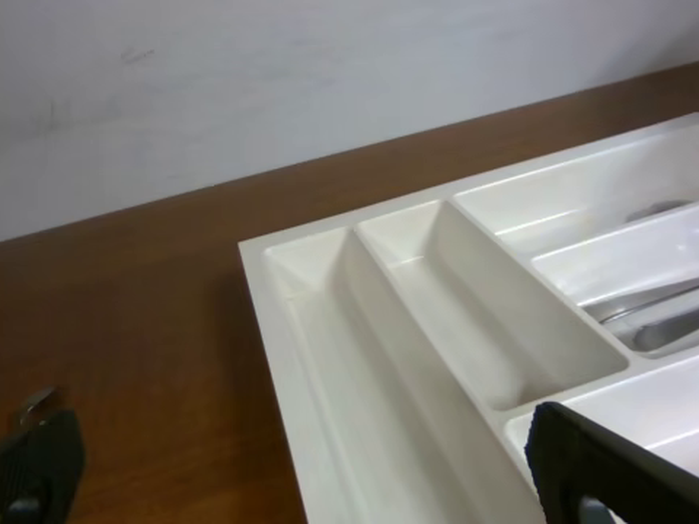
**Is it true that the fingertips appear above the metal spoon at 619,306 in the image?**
No.

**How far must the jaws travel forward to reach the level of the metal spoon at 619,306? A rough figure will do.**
202 millimetres.

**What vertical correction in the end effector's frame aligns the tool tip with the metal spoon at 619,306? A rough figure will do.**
For the arm to point straight at the metal spoon at 619,306, its up/down shift in gripper coordinates is 94 millimetres down.

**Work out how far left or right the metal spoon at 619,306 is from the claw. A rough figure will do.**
Roughly 211 millimetres right for the metal spoon at 619,306.

